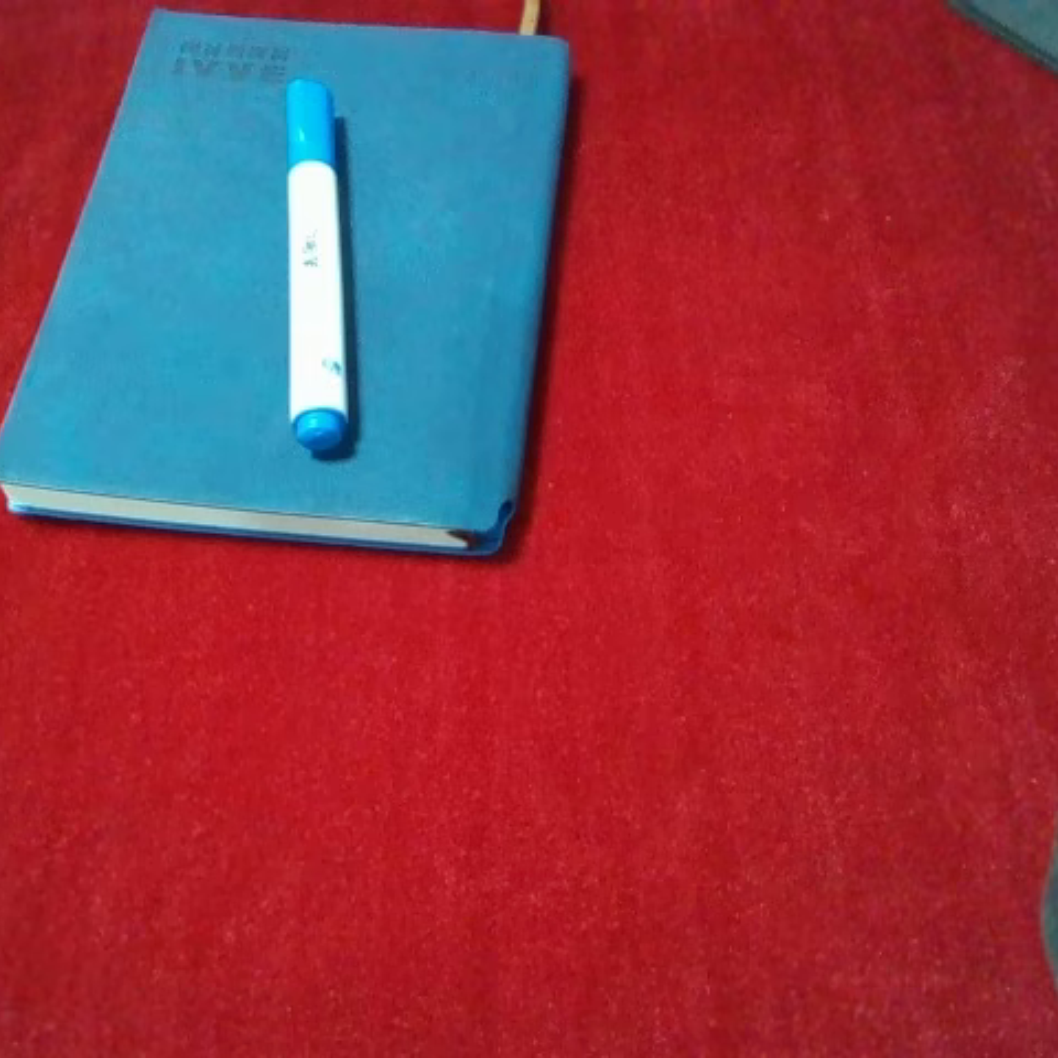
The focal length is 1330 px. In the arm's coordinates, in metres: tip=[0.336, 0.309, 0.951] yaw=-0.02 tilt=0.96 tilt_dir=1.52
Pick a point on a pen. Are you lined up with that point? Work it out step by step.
Pen: pixel (314, 265)
Spot straight below the gripper: below the image
Gap right in the image ≈ -0.033 m
Gap up in the image ≈ 0.244 m
Image right, in the arm's axes = (cos(yaw), sin(yaw)) = (cos(-0.02), sin(-0.02)) = (1.000, -0.020)
Image up, in the arm's axes = (-sin(yaw), cos(yaw)) = (0.020, 1.000)
Move = gap right * image right + gap up * image up = -0.033 * (1.000, -0.020) + 0.244 * (0.020, 1.000) = (-0.028, 0.245) m
New position = tip + move = (0.336, 0.309) + (-0.028, 0.245) = (0.308, 0.554) m
Length of the move = sqrt((-0.028)^2 + 0.245^2) = 0.247 m
Lined up (within 0.02 m)? 0.247 >= 0.02, so no
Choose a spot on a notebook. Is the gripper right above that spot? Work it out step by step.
Notebook: pixel (428, 265)
Spot straight below the gripper: below the image
Gap right in the image ≈ 0.002 m
Gap up in the image ≈ 0.256 m
Image right, in the arm's axes = (cos(yaw), sin(yaw)) = (cos(-0.02), sin(-0.02)) = (1.000, -0.020)
Image up, in the arm's axes = (-sin(yaw), cos(yaw)) = (0.020, 1.000)
Move = gap right * image right + gap up * image up = 0.002 * (1.000, -0.020) + 0.256 * (0.020, 1.000) = (0.007, 0.256) m
New position = tip + move = (0.336, 0.309) + (0.007, 0.256) = (0.343, 0.565) m
Length of the move = sqrt(0.007^2 + 0.256^2) = 0.256 m
Lined up (within 0.02 m)? 0.256 >= 0.02, so no
